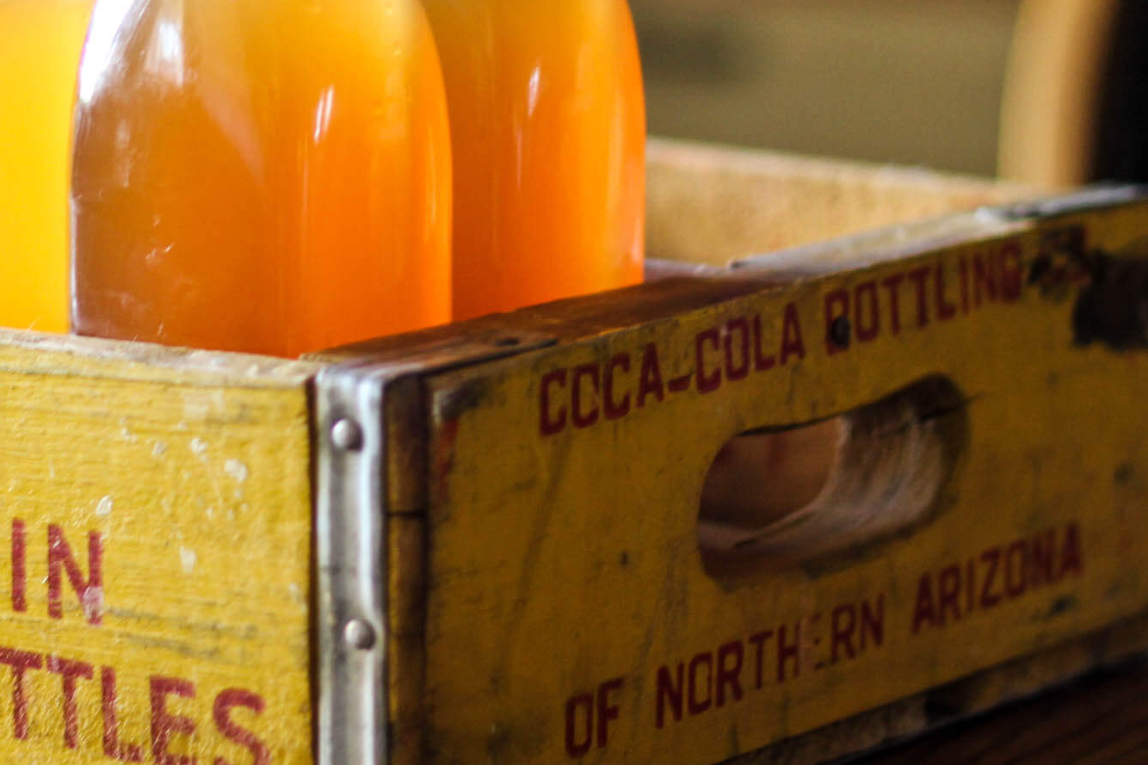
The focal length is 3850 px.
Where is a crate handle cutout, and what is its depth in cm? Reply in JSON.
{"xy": [830, 484], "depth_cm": 85.4}
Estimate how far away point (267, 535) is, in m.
0.729
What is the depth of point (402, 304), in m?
0.794
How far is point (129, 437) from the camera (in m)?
0.743
